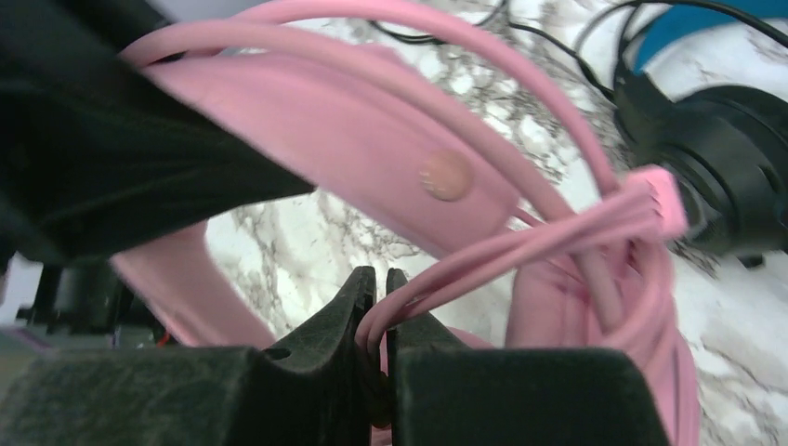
If a robot used the smooth pink headband seen at 321,99's position as its estimate of where the black headphones seen at 713,135 is, which way would that estimate be off in the image, right or left? Left.
If someone at the camera is told to take the rightmost of the two, which do they pick, the black headphones seen at 713,135 or the smooth pink headband seen at 321,99? The black headphones.
